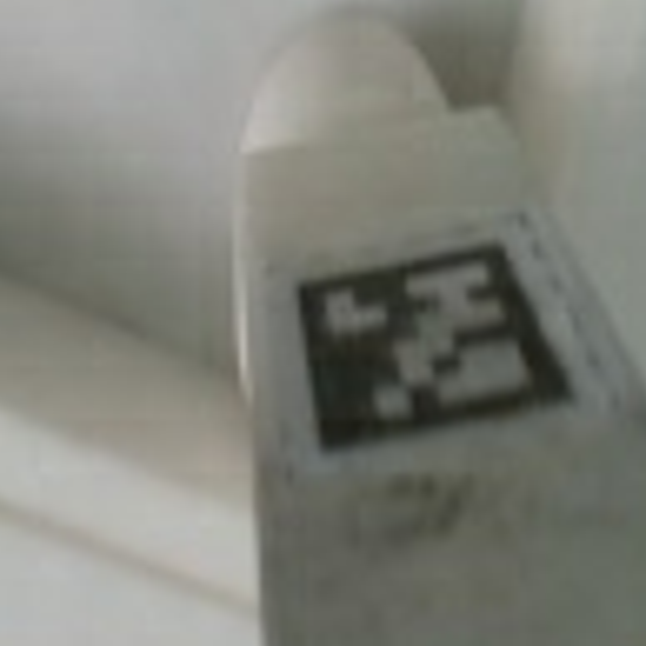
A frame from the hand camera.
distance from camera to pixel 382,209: 10.8 centimetres
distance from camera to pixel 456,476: 7.8 centimetres
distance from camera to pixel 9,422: 12.8 centimetres
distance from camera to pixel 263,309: 9.7 centimetres
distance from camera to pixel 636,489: 7.5 centimetres
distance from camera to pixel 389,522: 7.5 centimetres
